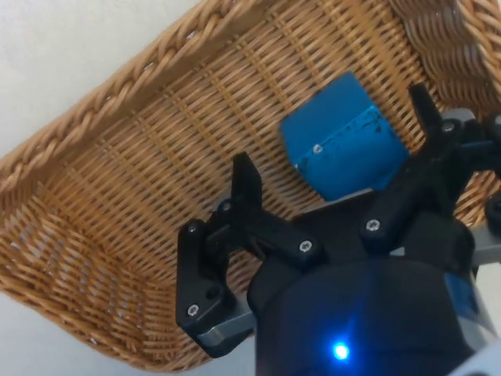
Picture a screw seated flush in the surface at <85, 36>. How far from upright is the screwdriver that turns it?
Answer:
0°
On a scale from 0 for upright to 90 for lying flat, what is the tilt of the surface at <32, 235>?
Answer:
19°
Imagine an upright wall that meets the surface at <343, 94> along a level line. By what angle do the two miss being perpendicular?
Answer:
89°
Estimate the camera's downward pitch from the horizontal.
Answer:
57°
